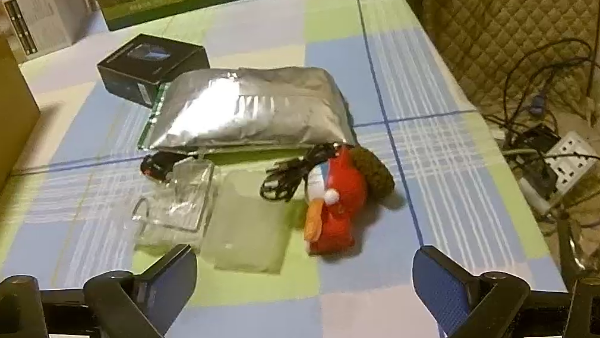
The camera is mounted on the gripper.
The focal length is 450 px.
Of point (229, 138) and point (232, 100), point (232, 100) is higher.
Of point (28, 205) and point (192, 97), point (28, 205) is lower.
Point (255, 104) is 4.3 centimeters above the table.
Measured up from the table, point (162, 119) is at 3.9 centimeters.
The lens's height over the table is 27.0 centimeters.
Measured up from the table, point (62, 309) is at 20.0 centimeters.
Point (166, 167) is 1.8 centimeters above the table.
